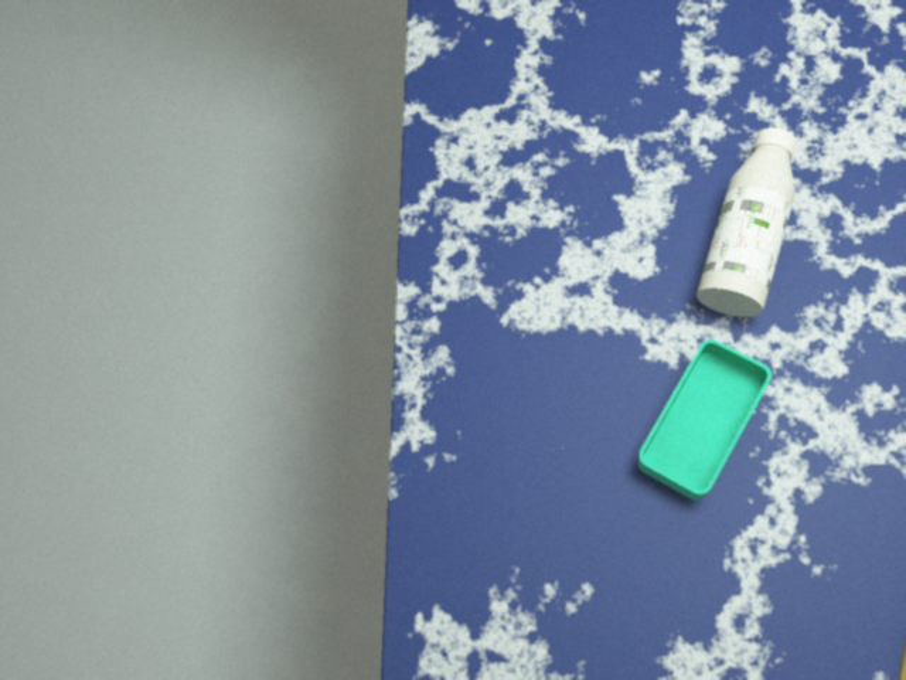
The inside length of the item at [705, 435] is 10.3 cm.
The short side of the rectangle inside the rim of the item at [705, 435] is 5.0 cm.
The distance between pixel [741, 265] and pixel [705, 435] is 12.8 cm.
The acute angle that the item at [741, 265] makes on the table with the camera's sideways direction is 70 degrees.
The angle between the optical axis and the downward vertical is 20 degrees.
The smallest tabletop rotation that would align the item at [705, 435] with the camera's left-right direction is 58 degrees.
